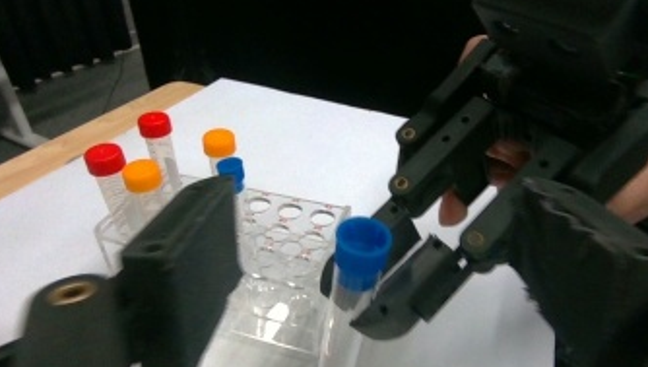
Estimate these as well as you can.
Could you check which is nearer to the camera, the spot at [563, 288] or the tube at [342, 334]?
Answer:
the spot at [563, 288]
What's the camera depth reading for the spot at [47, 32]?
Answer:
2132 mm
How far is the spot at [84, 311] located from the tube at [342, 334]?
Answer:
98 mm
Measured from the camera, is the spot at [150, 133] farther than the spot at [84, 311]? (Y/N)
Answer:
Y
